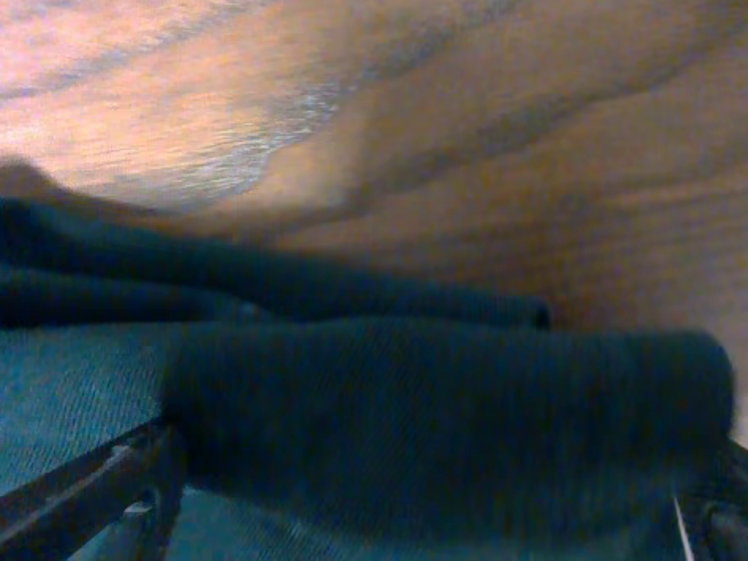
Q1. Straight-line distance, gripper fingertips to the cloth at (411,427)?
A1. Something like 0.3 inches.

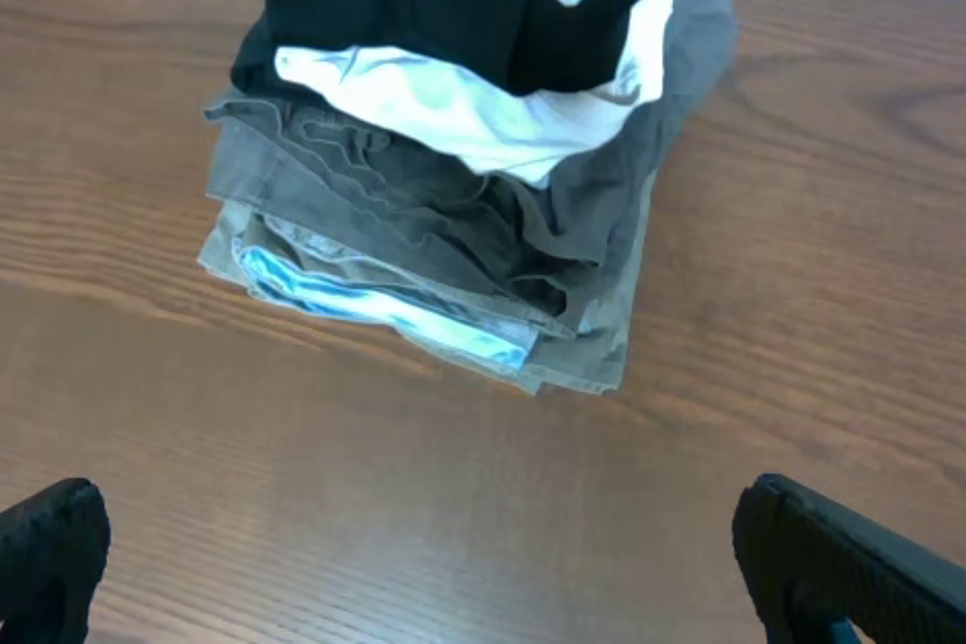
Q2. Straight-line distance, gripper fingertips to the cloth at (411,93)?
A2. Something like 11.9 inches.

